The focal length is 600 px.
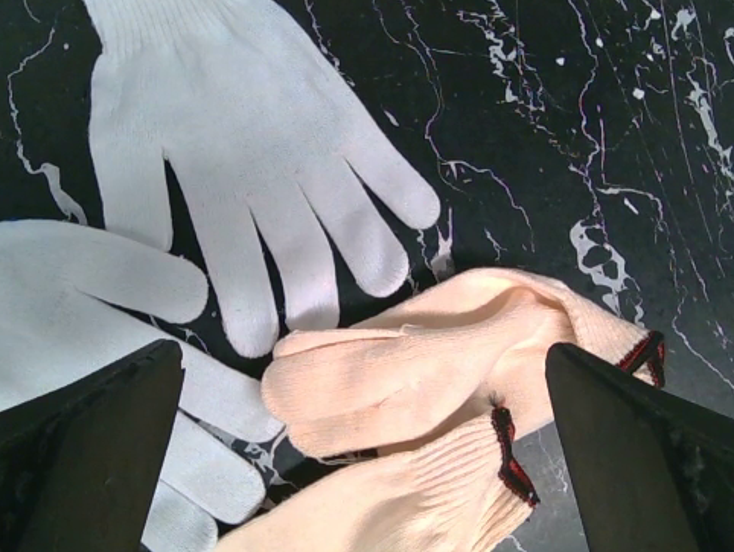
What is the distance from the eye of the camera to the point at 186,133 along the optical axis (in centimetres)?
29.1

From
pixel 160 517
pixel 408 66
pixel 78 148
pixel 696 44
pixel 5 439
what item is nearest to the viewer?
pixel 5 439

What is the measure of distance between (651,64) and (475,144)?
0.381 ft

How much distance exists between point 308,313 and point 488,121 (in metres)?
0.141

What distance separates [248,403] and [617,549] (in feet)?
0.673

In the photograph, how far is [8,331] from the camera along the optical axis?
0.273 m

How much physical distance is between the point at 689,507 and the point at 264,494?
0.235m

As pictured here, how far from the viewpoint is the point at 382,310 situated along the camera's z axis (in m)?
0.305

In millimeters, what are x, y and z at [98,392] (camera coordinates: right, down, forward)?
(-48, 21, 105)

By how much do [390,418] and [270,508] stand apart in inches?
2.95

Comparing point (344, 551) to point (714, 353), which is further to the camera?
point (714, 353)

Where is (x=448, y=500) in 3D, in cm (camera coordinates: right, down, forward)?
(3.8, 10.5, 27.7)

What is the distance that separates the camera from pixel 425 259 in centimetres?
31.1

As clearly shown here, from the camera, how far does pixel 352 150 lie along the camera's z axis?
0.994ft

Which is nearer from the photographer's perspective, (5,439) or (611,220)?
(5,439)

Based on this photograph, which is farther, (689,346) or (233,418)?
(689,346)

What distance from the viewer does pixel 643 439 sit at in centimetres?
9.8

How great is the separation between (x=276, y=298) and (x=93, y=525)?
197 millimetres

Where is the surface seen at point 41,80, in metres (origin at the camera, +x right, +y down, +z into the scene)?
(-0.161, -0.097, 0.293)

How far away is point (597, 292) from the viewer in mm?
322

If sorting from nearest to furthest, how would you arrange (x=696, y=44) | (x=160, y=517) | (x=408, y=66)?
1. (x=160, y=517)
2. (x=408, y=66)
3. (x=696, y=44)

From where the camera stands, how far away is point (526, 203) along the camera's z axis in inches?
12.64

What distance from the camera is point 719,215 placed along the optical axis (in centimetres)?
33.6
